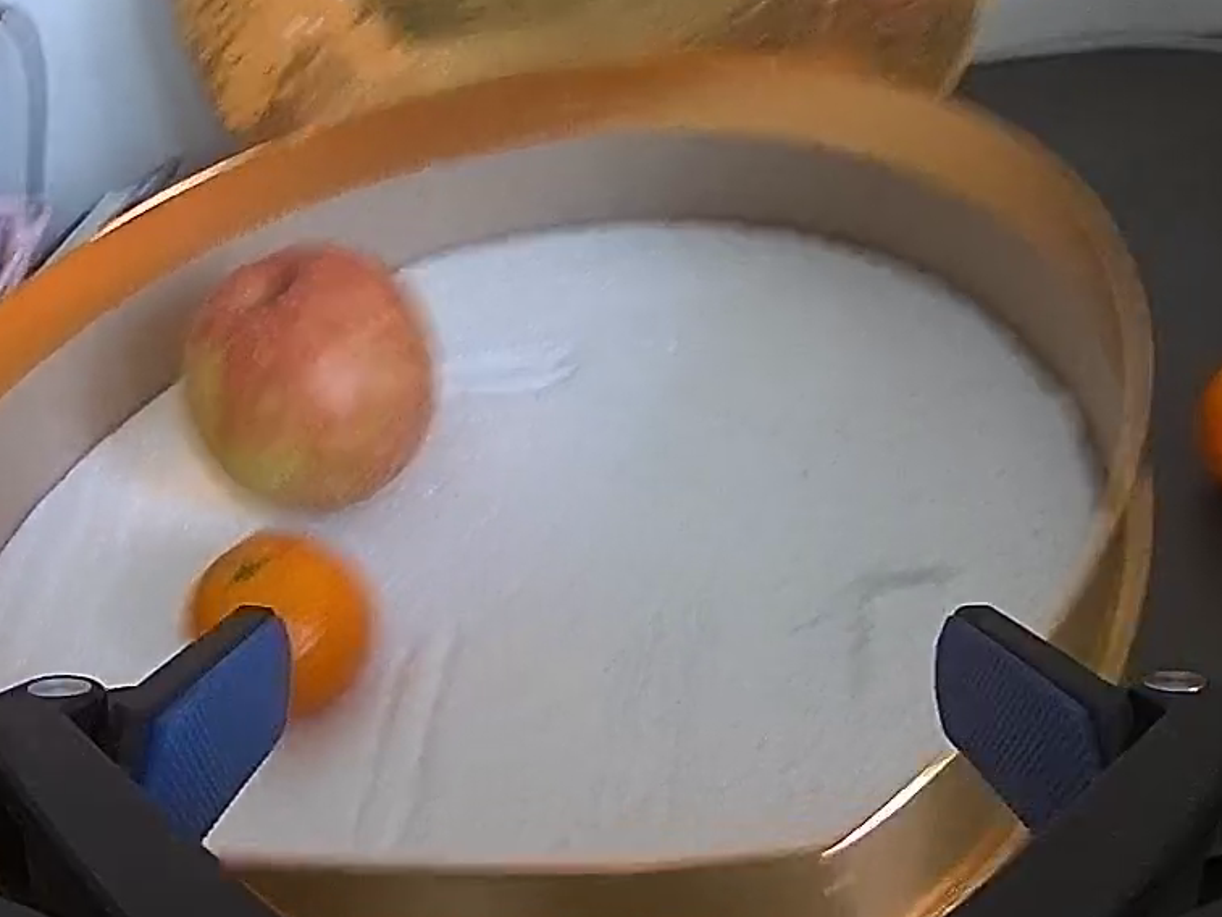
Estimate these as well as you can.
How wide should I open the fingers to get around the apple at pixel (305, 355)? That'd be about 7.2cm.
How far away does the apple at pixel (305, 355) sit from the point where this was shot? The depth is 32.2cm.
